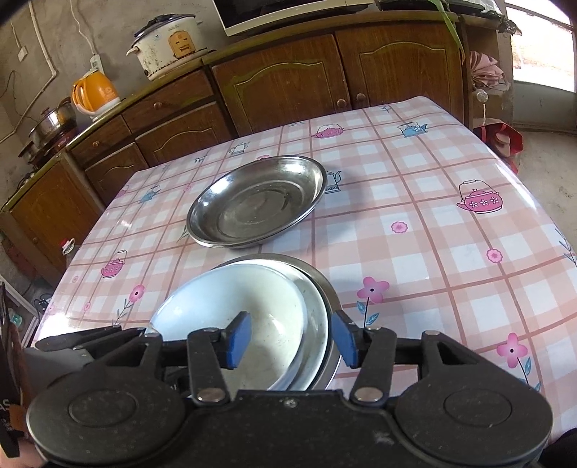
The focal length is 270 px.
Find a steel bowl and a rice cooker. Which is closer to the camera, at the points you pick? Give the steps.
Steel bowl: at (263, 197), depth ~ 40.6 cm
Rice cooker: at (171, 39), depth ~ 66.2 cm
Compare the depths: 40.6 < 66.2
Answer: steel bowl
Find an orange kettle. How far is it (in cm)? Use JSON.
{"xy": [95, 95], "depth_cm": 76.8}
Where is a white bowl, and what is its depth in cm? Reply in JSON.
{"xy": [211, 299], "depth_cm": 18.8}
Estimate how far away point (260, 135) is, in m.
0.604
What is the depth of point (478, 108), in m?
0.609
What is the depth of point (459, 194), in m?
0.293
